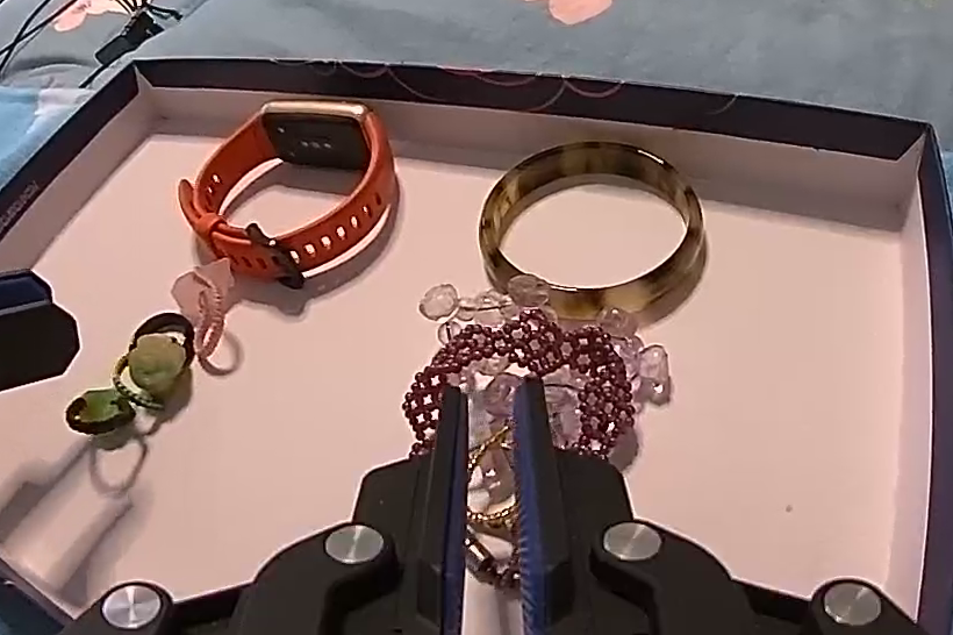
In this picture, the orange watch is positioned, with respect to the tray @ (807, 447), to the left.
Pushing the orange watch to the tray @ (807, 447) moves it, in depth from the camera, closer
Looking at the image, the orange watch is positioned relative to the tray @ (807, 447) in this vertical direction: up.
